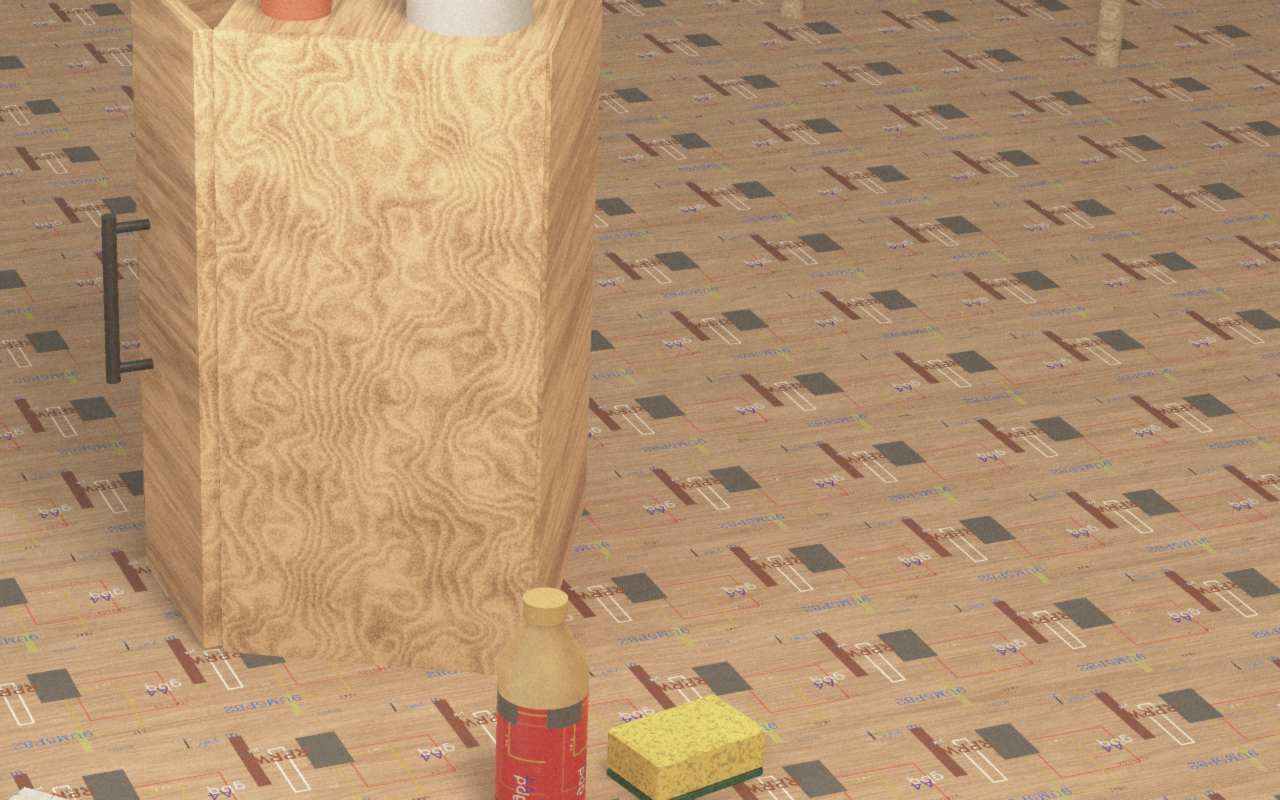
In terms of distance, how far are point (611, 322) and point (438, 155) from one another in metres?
0.79

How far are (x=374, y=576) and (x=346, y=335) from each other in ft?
0.62

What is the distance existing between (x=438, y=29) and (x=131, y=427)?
2.204 ft

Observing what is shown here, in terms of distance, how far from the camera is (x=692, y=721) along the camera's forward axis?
2354 millimetres

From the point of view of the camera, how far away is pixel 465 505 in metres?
2.43

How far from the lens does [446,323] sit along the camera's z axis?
2.37m

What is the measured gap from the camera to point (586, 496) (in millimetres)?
2764

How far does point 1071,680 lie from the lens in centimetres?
250.8

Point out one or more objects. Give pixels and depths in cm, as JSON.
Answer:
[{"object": "bottle", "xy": [542, 706], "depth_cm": 223.5}]

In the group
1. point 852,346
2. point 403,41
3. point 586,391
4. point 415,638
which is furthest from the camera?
point 852,346

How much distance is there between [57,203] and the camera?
3326 mm

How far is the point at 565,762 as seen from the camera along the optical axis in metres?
2.26

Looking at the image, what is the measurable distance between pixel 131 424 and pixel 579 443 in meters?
0.43

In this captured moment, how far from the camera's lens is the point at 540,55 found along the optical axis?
2.29 meters

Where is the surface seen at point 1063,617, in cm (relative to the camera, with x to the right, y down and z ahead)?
(32.6, 16.7, 260.0)

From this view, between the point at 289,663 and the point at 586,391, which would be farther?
the point at 586,391

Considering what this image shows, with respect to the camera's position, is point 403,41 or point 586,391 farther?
point 586,391

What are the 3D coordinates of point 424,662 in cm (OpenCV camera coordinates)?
(-15.8, 19.3, 248.5)
